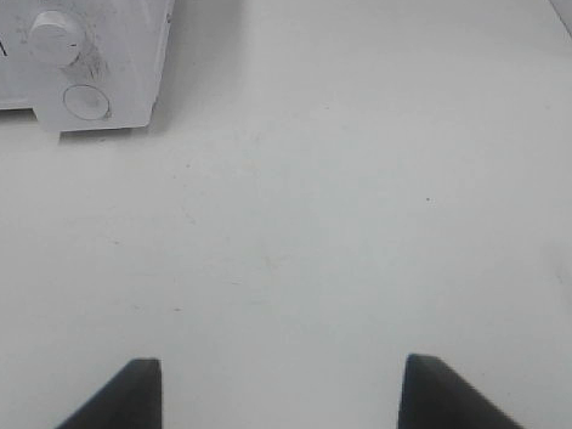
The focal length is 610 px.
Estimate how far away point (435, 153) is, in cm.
50.9
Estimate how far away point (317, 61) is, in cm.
60.1
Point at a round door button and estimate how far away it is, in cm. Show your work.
Location: (57, 35)
Edge pixels: (49, 63), (65, 14)
Size in pixels = sqrt((65 - 49)^2 + (63 - 14)^2) = 52 px
True size ≈ 3.8 cm
Depth = focal length * true size / size in pixels = 610 * 3.8 / 52 = 44.6 cm
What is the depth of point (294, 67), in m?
0.60
